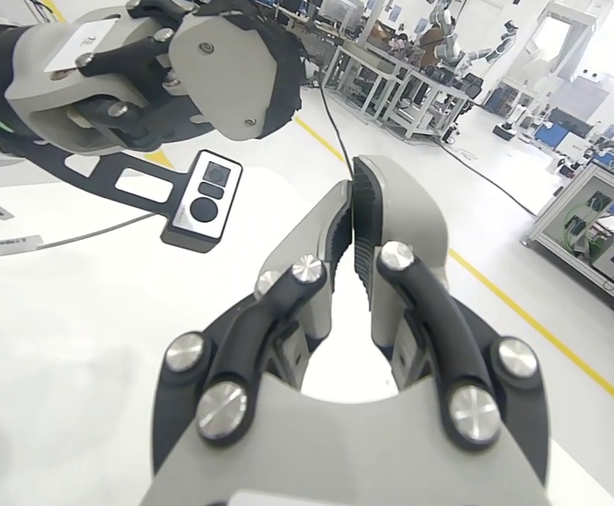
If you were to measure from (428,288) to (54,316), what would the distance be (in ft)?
1.507

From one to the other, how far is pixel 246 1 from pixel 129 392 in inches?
15.74

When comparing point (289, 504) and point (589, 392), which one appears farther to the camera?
point (589, 392)

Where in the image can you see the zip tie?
(332, 126)

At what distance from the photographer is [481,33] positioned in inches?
177.83

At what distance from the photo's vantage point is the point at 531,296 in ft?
7.456

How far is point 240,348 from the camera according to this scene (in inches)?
3.00

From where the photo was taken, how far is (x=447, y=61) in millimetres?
3454

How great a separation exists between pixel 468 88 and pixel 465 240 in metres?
2.762

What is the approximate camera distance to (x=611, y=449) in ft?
5.079

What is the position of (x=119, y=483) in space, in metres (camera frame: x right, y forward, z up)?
(-0.153, 0.359, -0.185)

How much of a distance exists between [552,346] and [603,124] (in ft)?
17.748

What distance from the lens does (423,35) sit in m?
3.381

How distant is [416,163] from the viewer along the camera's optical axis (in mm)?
3401

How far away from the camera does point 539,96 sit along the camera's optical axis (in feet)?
17.351

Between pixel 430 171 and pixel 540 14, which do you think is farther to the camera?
pixel 540 14

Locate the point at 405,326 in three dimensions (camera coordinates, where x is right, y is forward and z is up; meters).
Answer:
(0.025, 0.084, -0.017)

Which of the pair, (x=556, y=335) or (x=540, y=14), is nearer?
(x=556, y=335)
